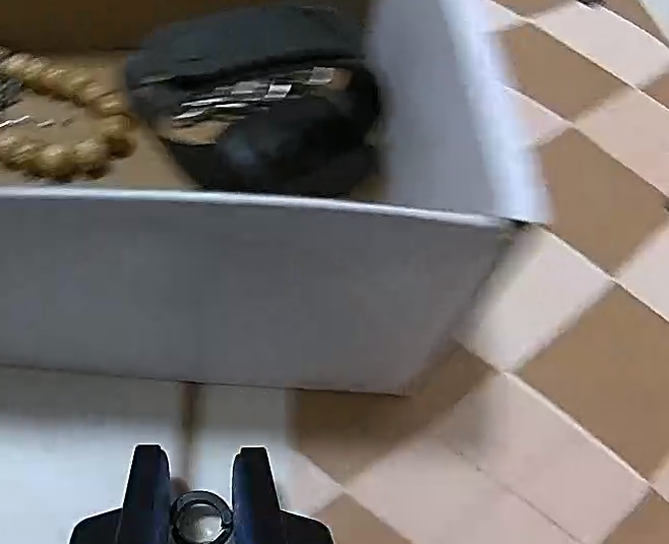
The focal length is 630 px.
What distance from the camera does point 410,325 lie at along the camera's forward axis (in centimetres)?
11.4

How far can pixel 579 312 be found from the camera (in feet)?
0.55

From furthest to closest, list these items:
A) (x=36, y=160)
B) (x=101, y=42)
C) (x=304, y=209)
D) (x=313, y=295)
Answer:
(x=101, y=42)
(x=36, y=160)
(x=313, y=295)
(x=304, y=209)

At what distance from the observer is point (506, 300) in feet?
0.55

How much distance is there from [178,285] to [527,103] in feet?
0.51

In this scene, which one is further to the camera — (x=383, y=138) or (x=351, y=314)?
(x=383, y=138)

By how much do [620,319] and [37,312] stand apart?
152 millimetres

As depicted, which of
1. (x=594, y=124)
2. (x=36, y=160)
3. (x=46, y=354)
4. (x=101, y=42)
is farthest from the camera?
(x=594, y=124)

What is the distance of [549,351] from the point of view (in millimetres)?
160

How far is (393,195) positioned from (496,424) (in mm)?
64

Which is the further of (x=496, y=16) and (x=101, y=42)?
(x=496, y=16)

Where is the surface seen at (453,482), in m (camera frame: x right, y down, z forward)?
(0.029, 0.048, 0.139)

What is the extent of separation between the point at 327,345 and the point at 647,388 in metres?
0.10

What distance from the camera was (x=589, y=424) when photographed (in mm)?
151

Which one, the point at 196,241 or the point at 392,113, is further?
the point at 392,113

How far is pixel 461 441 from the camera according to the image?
14.4cm

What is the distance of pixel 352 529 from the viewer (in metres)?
0.13

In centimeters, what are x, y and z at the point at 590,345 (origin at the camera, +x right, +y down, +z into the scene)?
(7.2, 1.9, 16.3)

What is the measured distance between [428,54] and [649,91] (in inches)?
5.82

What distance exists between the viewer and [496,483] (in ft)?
0.46

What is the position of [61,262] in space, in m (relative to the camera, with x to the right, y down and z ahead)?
(-0.043, -0.002, 0.094)

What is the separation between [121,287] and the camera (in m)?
0.10

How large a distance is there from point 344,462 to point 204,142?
93 mm
